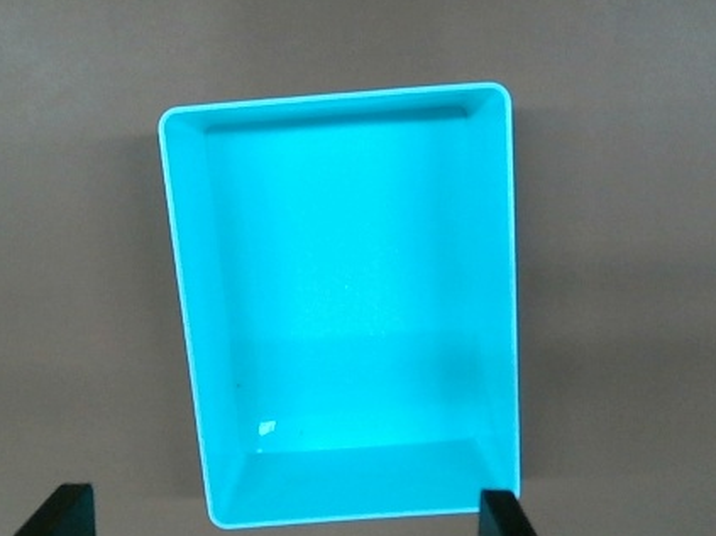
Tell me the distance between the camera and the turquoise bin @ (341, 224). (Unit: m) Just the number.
0.551
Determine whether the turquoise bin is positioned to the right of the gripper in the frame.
Yes
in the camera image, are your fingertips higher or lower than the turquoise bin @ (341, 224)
Lower
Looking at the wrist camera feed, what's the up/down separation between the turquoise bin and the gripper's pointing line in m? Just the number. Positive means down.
-0.049
